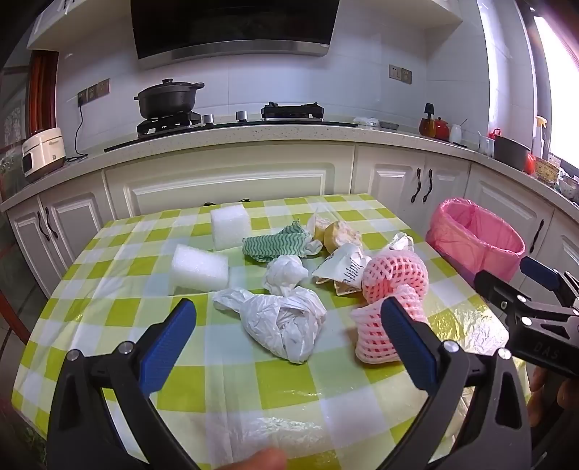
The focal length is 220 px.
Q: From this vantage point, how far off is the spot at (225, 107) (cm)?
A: 91.9 centimeters or so.
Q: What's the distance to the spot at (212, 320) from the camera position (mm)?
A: It's roughly 258 millimeters from the lens.
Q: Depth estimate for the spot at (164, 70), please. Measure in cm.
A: Close to 73.2 centimeters.
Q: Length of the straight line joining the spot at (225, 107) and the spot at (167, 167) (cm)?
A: That's roughly 60.9 centimeters.
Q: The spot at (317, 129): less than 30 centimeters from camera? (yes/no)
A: no
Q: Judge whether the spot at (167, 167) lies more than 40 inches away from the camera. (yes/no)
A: no
